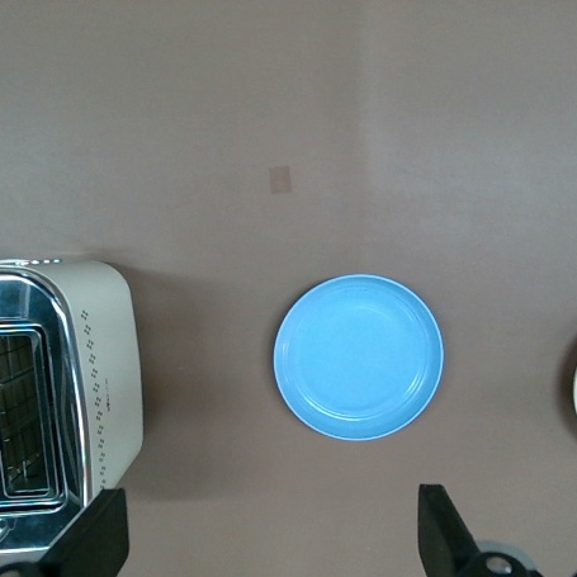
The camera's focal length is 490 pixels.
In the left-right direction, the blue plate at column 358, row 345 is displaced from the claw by seventy millimetres to the right.
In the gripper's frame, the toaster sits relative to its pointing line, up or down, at twenty-six millimetres up.
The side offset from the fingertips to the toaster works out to two hundred millimetres to the left.
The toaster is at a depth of three hundred ninety-five millimetres.
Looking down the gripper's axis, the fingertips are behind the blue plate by four hundred twenty-three millimetres.
